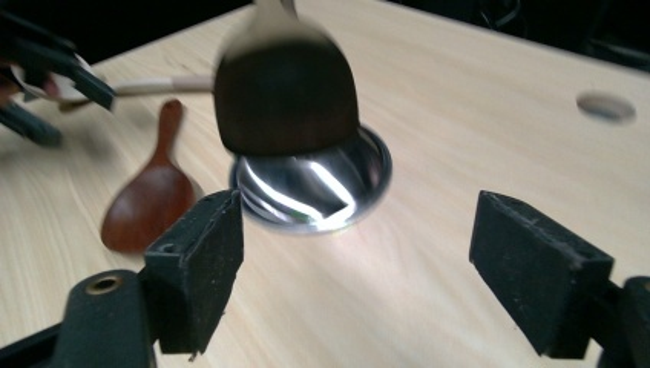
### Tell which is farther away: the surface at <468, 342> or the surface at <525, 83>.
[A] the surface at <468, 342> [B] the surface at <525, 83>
B

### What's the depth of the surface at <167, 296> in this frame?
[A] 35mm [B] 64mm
B

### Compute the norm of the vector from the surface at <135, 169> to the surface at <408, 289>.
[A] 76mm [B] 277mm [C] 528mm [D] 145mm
B

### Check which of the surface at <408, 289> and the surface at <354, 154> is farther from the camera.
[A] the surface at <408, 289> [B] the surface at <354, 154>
B

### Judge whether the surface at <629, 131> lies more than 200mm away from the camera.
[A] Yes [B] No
A

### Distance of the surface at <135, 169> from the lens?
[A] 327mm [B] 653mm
A

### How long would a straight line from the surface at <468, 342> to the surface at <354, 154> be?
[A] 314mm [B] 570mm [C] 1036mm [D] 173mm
D

